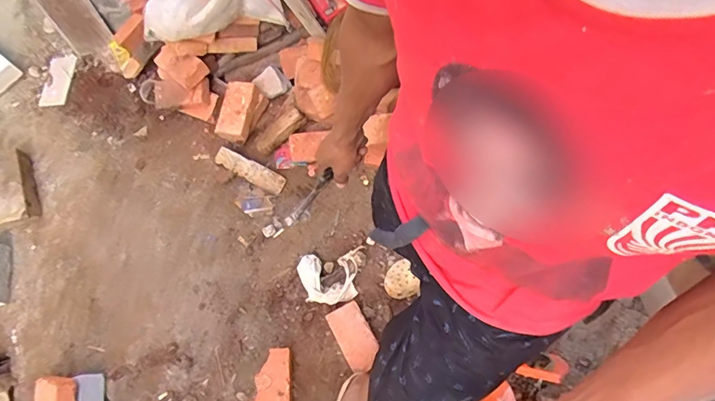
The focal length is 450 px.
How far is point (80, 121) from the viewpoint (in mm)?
1518

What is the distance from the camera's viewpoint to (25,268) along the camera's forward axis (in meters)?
1.46

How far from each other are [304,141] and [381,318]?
60.4cm

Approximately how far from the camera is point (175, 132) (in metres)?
1.49

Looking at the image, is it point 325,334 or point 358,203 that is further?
point 358,203

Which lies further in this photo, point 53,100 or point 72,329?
point 53,100

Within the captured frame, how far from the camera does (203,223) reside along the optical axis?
1423mm

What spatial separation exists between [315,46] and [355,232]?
587 millimetres

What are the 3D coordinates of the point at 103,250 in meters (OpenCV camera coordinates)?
(-0.792, 0.158, 1.414)

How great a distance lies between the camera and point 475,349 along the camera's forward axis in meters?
0.59

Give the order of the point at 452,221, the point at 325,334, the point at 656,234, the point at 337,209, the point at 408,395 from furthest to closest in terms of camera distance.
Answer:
the point at 337,209
the point at 325,334
the point at 408,395
the point at 452,221
the point at 656,234

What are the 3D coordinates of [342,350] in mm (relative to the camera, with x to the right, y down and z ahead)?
(-41, 400, 1205)

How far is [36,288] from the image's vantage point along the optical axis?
4.684ft

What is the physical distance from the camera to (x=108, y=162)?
1607 millimetres

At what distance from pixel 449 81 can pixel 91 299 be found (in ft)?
4.83

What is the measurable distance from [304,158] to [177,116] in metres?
0.44

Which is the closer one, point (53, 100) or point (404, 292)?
point (404, 292)

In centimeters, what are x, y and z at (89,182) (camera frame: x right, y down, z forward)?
(-93.9, -6.4, 158.6)

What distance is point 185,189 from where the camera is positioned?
1.45 meters

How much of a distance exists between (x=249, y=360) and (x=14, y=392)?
0.71 m

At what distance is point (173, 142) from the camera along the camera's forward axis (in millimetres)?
1478

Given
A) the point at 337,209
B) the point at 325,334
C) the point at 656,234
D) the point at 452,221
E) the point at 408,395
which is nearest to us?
the point at 656,234

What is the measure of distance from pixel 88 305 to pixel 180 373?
0.41m
